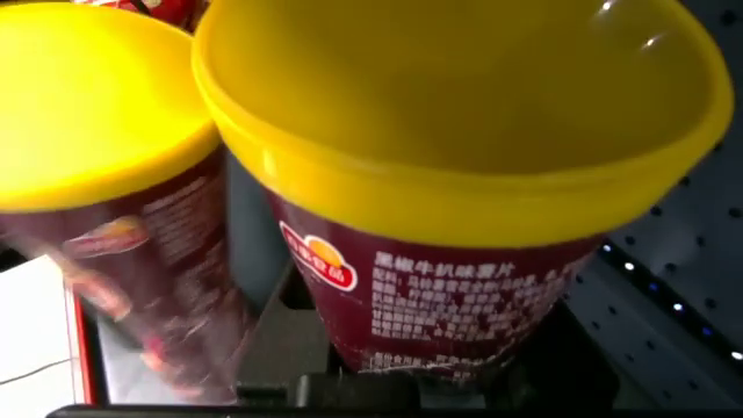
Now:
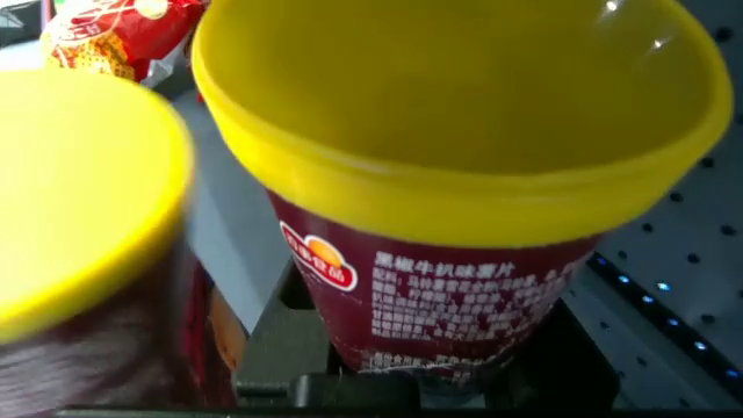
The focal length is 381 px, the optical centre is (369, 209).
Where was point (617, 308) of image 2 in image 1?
[623, 292]
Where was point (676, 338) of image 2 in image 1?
[682, 320]
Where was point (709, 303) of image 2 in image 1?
[715, 285]
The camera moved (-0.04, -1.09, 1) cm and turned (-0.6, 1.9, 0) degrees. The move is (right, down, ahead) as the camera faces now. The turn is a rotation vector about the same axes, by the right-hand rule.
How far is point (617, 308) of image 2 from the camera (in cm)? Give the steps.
Match in image 1: (623, 292)
Lens distortion: small
Without the rotation = (623, 292) rotated by (0.6, -1.9, 0) degrees = (605, 286)
Parallax in y = 286 - 308 = -22 px
Pixels from centre = 286 - 209 = 77 px
Depth = (focal length * move down - pixels from centre * move ahead) / parallax = (381 * (-1.09) - 77 * 1) / (-22) = (-415.29 - 77) / (-22) = -492.29 / (-22) = 22.4 cm
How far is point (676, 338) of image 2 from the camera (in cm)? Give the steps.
Match in image 1: (682, 320)
Lens distortion: small
Without the rotation = (682, 320) rotated by (0.6, -1.9, 0) degrees = (661, 313)
Parallax in y = 313 - 338 = -25 px
Pixels from centre = 313 - 209 = 104 px
Depth = (focal length * move down - pixels from centre * move ahead) / parallax = (381 * (-1.09) - 104 * 1) / (-25) = (-415.29 - 104) / (-25) = -519.29 / (-25) = 20.8 cm
